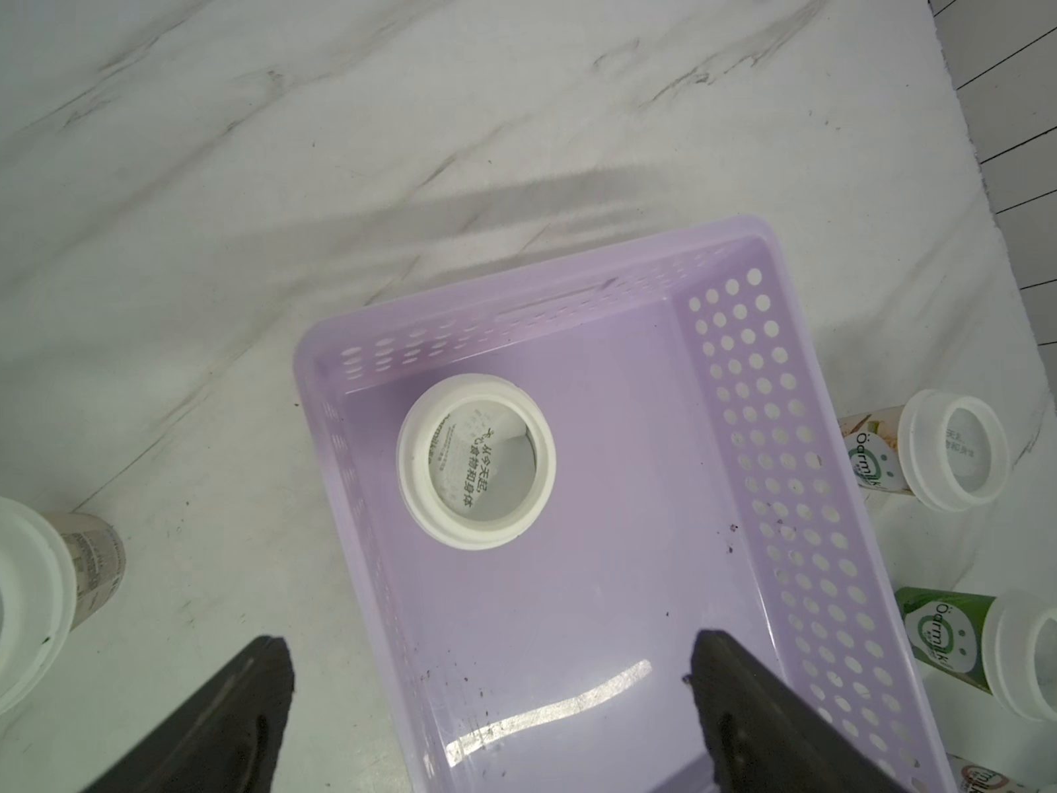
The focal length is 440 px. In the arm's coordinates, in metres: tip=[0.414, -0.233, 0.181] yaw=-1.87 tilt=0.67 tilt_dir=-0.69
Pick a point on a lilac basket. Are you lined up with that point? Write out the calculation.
Lilac basket: at (705, 524)
Where the gripper would land if lowered vertically: (394, 537)
Offset right in the picture ≈ 0.207 m
Offset up in the picture ≈ -0.001 m
Picture right, in the arm's axes = (cos(yaw), sin(yaw)) = (cos(-1.87), sin(-1.87)) = (-0.295, -0.956)
Picture up, in the arm's axes = (-sin(yaw), cos(yaw)) = (0.956, -0.295)
Move = offset right · picture right + offset up · picture up = 0.207 · (-0.295, -0.956) + (-0.001) · (0.956, -0.295) = (-0.062, -0.198) m
Goal = tip + move = (0.414, -0.233) + (-0.062, -0.198) = (0.352, -0.431) m
Distance to move = √((-0.062)² + (-0.198)²) = 0.207 m
Lined up (within 0.02 m)? 0.207 ≥ 0.02, so no
